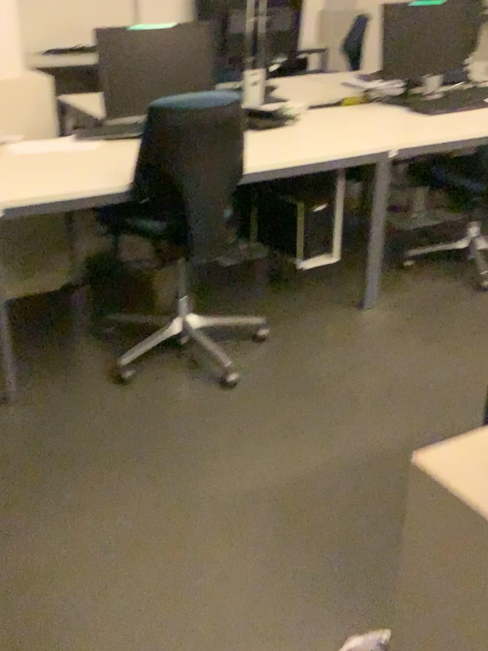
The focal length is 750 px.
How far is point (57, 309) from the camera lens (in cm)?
332

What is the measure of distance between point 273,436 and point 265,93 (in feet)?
6.57

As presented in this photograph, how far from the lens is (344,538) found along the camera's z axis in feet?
6.72

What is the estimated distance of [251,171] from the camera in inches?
111

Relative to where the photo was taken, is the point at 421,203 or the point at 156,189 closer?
the point at 156,189

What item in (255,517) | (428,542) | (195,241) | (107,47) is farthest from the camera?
(107,47)

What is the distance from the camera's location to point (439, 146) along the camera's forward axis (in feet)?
10.4

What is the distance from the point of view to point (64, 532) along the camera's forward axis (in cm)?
205

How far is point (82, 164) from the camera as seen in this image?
279 cm

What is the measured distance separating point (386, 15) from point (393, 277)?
131 centimetres

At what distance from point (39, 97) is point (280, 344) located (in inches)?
57.7

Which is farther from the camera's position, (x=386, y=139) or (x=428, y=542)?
(x=386, y=139)

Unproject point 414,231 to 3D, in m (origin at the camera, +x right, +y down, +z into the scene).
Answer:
(0.93, -0.51, 4.11)

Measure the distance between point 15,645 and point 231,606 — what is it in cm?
50

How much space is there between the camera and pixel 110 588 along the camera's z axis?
1868 millimetres

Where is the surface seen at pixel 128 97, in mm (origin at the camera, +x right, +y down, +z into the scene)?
(-486, -960, 3102)

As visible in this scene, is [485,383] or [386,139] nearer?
[485,383]

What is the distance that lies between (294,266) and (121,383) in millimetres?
1124

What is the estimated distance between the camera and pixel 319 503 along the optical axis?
2.17m

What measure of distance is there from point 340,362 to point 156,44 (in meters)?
1.53

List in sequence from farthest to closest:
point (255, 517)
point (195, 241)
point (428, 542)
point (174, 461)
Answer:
point (195, 241)
point (174, 461)
point (255, 517)
point (428, 542)

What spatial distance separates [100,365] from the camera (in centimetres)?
287

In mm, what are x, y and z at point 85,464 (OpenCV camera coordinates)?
(-484, 425, 2318)
